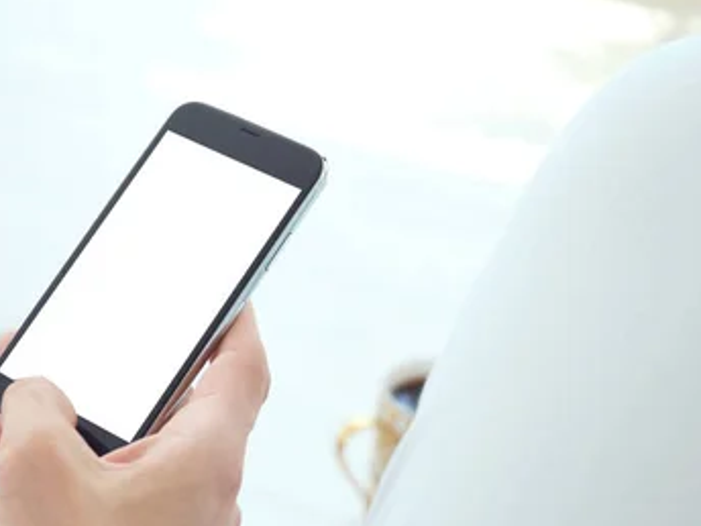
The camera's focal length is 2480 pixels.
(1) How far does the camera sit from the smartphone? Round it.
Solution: 1.0 m
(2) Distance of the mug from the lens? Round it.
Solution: 1.5 m
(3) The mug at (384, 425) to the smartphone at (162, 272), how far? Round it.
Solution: 0.5 m
